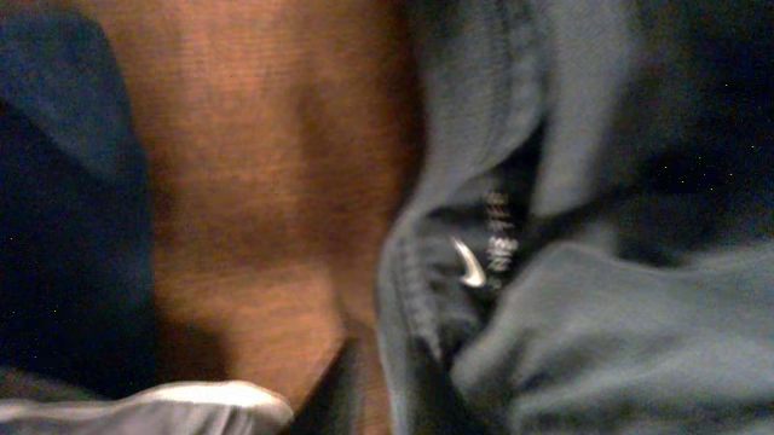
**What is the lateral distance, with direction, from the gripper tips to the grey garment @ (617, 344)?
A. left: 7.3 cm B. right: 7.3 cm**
B

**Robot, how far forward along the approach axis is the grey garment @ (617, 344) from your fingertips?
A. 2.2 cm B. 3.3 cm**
A

